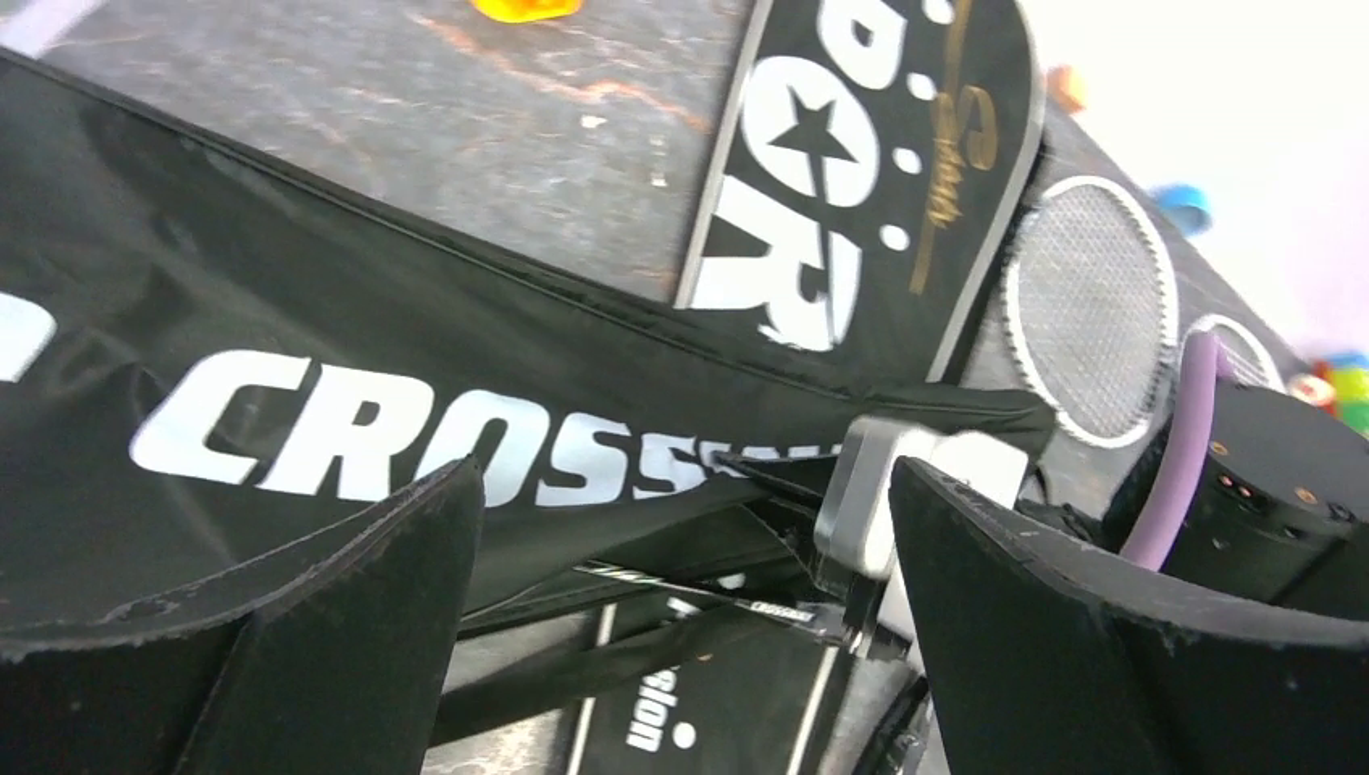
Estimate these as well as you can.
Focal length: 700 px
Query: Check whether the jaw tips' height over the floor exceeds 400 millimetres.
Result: nope
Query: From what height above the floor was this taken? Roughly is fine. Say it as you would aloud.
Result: three hundred twenty-nine millimetres
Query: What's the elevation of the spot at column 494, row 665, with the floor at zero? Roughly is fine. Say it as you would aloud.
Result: zero millimetres
